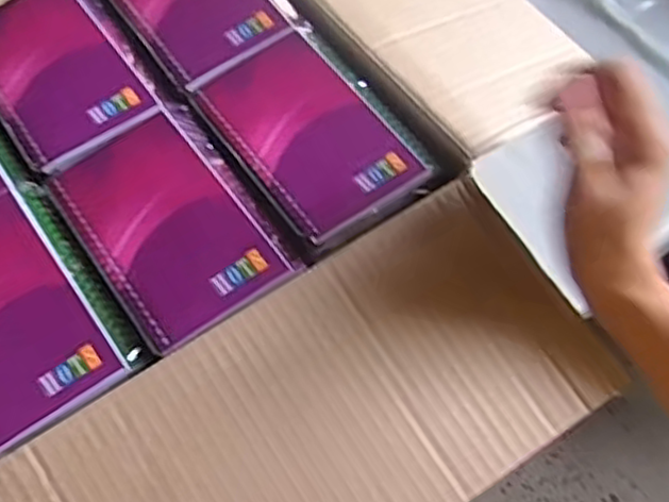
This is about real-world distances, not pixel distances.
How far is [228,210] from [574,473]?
53.93 inches

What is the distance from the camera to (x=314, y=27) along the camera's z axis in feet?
1.567

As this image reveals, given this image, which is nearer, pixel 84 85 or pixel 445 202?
pixel 445 202

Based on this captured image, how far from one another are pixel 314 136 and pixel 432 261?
0.333 feet

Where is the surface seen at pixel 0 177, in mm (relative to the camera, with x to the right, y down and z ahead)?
(-191, -42, 424)

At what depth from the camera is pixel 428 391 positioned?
0.374 meters

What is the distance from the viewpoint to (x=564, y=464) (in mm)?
1557

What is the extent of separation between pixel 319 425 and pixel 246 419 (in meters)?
0.036

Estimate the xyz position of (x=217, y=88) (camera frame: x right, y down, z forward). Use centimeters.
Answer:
(-7.1, -9.8, 45.1)

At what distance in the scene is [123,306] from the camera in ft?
1.269

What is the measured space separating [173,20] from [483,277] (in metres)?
0.254

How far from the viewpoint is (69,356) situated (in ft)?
1.224

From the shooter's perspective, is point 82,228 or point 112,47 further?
point 112,47

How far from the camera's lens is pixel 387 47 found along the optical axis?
45.9 centimetres

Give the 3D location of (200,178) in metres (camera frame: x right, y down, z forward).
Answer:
(-0.075, -0.041, 0.417)

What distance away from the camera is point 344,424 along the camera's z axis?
14.38 inches

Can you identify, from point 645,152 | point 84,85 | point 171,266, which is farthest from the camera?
point 84,85

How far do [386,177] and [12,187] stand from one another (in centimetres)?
21.4

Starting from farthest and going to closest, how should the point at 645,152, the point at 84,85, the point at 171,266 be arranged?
the point at 84,85 → the point at 171,266 → the point at 645,152

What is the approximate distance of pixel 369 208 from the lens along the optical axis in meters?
0.408

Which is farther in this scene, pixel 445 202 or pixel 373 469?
pixel 445 202

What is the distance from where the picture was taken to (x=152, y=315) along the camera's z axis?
0.382 m

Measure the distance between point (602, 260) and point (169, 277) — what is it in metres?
0.220
